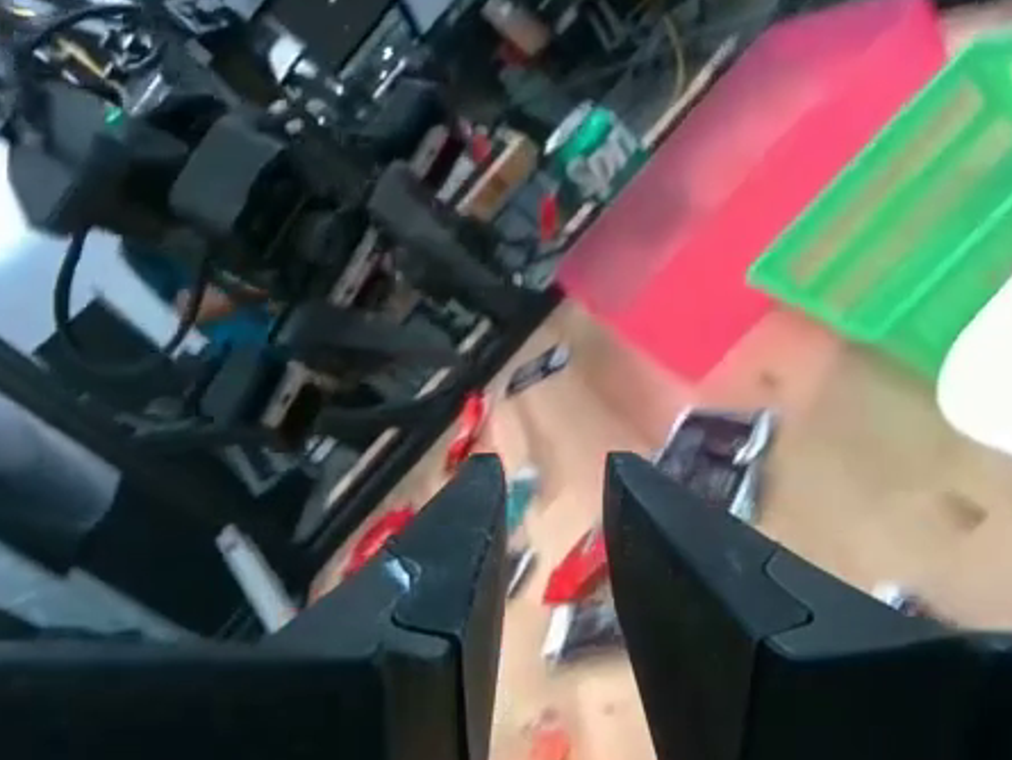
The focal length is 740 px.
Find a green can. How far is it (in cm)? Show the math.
Location: (592, 146)
Edge pixels: (563, 121), (624, 182)
Apparent span = √((624 - 563)² + (182 - 121)²) = 86 px
True span ≈ 7.3 cm
Depth = focal length × true span / apparent span = 740 × 7.3 / 86 = 62.8 cm
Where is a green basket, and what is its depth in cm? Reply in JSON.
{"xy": [897, 255], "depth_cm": 36.0}
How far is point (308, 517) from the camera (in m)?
0.843
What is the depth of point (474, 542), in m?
0.076
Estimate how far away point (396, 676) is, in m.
0.036
